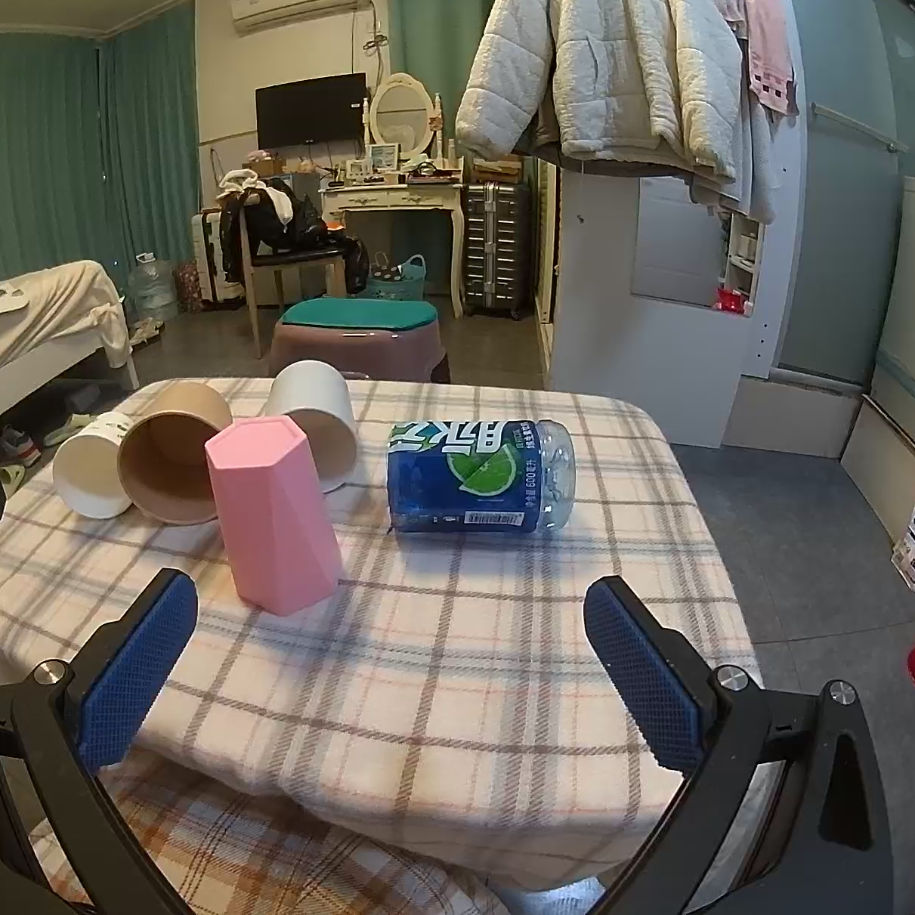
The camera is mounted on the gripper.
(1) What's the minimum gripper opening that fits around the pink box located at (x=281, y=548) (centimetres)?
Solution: 5.6 cm
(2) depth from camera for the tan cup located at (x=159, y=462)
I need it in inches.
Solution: 13.1 in
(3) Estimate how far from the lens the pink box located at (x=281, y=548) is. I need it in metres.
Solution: 0.223 m
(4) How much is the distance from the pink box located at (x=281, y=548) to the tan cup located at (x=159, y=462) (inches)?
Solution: 6.8 in
